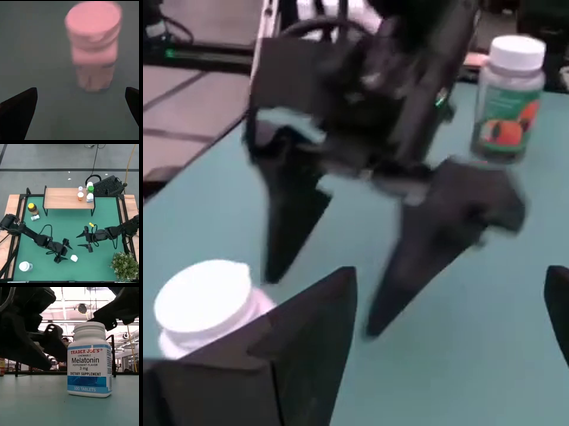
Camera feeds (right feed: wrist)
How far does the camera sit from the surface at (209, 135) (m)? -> 2.196 m
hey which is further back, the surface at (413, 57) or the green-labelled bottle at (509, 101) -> The green-labelled bottle at (509, 101)
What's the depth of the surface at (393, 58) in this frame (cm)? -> 17.9 cm
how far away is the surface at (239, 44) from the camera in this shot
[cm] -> 64.7 cm
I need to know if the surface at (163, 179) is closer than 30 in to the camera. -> Yep
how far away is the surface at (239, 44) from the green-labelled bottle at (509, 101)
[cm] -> 47.5 cm
